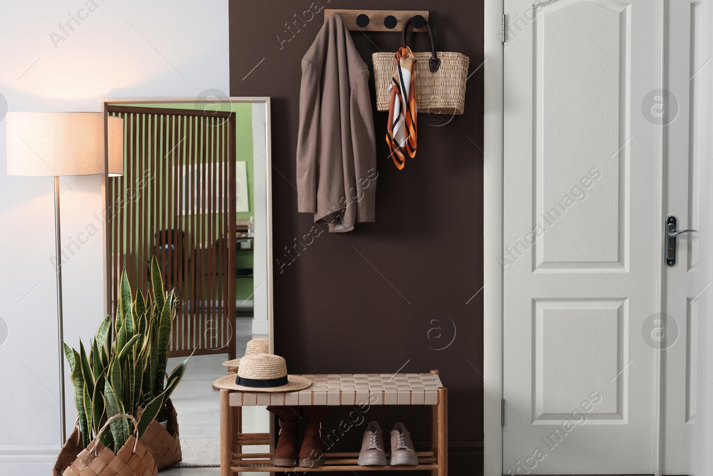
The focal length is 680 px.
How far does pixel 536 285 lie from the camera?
9.60ft

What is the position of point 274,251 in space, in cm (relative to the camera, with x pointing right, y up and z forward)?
(-35, -6, 286)

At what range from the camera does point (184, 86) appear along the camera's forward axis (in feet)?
9.24

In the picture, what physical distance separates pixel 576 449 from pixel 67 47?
276 centimetres

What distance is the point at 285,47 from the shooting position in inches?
111

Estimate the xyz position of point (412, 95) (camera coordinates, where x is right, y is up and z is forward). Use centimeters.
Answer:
(22, 56, 266)

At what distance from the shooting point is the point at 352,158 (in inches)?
107

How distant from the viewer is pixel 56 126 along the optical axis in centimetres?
251

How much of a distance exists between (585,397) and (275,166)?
5.39ft

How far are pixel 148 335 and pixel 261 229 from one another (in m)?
0.65

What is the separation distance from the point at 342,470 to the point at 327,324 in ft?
1.93

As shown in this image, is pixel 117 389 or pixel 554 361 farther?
pixel 554 361

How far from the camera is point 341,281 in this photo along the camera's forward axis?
2.89 metres

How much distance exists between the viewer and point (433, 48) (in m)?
2.71

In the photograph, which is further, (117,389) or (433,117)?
(433,117)

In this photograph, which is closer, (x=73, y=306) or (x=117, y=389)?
(x=117, y=389)

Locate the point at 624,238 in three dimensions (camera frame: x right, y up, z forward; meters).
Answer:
(1.13, 0.00, 2.93)

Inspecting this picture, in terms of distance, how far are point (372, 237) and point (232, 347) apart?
2.47ft

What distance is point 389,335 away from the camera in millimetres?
2913

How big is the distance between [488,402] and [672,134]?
1373 millimetres

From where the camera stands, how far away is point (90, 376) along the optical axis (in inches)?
95.8
